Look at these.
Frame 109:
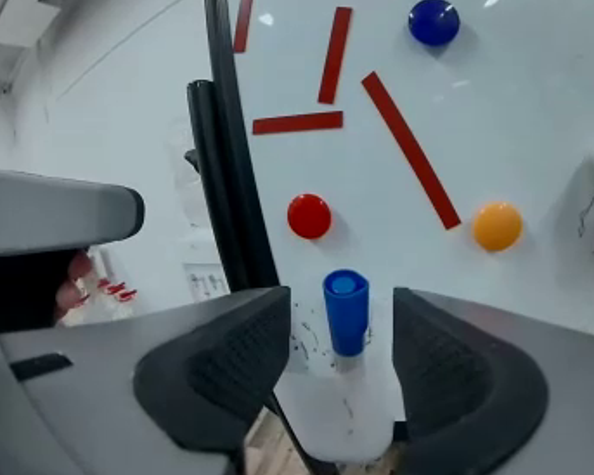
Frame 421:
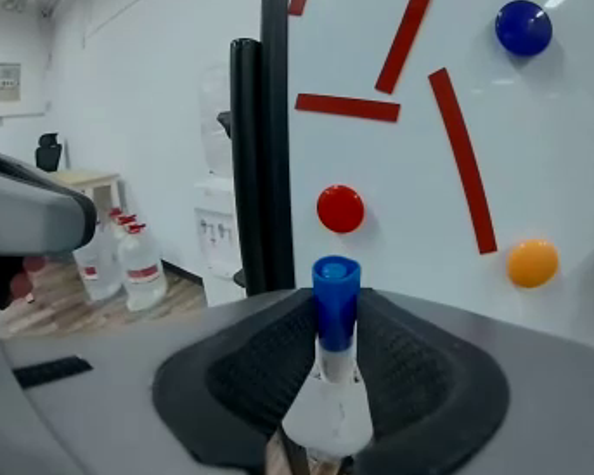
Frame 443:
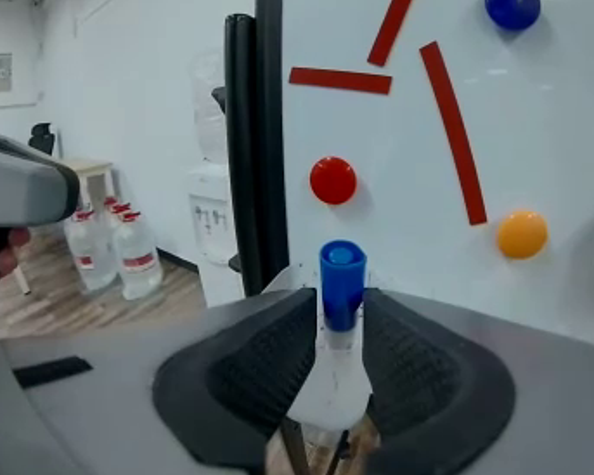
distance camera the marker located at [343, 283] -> About 11.1 centimeters.
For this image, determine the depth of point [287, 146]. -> About 16.4 centimeters.
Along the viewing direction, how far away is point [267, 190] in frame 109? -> About 18.0 centimeters.
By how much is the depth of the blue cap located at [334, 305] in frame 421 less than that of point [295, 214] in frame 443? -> 7.1 centimeters.
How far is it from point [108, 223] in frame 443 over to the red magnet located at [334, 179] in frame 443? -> About 238.9 centimeters.
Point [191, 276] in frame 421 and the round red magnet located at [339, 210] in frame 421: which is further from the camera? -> Point [191, 276] in frame 421.
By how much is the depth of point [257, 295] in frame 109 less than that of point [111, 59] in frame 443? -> 149.9 centimeters.
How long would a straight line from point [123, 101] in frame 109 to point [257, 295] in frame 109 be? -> About 201.0 centimeters.
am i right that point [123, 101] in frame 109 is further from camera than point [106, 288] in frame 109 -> Nope.
